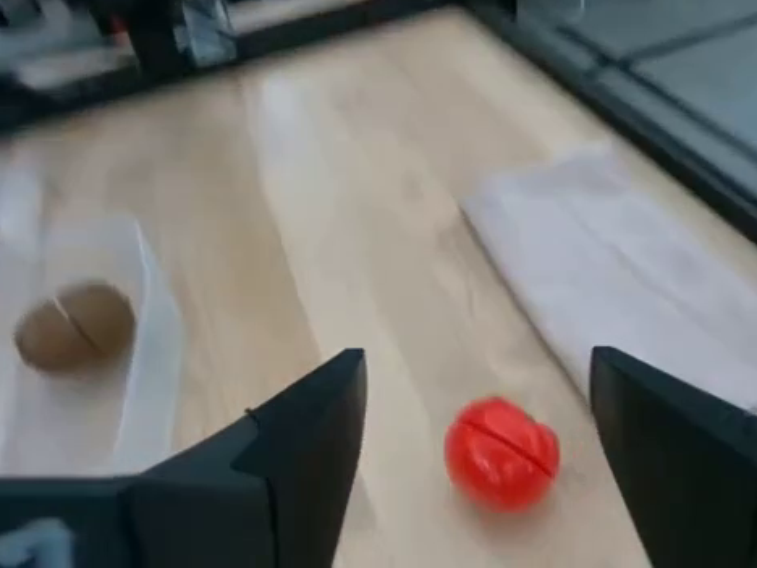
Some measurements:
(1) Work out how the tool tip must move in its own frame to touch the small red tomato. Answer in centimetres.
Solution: Shift 2 cm right, 10 cm down and 10 cm forward.
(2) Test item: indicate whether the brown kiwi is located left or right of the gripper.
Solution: Left.
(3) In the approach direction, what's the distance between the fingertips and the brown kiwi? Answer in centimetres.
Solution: Something like 19 cm.
